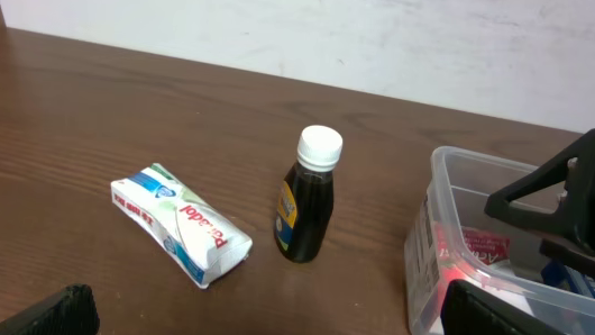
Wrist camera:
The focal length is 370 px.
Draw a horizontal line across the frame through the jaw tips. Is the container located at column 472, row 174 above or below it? Above.
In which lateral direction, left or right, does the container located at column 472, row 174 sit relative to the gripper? Right.
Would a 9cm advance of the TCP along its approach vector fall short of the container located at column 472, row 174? Yes.
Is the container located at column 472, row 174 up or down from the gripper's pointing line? Down.
